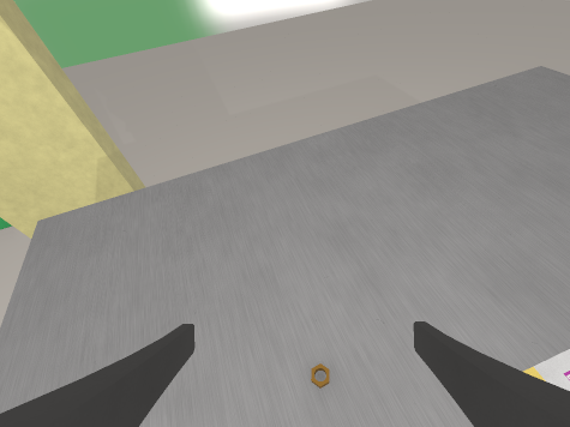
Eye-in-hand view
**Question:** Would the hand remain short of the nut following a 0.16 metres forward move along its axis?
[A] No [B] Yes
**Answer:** A

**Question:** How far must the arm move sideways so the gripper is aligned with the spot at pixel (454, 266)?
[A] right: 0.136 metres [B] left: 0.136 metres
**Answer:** A

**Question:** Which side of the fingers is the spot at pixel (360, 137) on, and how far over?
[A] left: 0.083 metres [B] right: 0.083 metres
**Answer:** B

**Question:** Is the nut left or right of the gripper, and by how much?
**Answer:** right: 0.013 metres

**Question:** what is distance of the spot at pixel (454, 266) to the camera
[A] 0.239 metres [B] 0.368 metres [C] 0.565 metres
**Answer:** A

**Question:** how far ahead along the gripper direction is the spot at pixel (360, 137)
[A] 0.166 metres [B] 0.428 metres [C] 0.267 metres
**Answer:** C

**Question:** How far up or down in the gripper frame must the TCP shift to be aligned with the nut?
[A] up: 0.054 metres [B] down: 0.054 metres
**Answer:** B

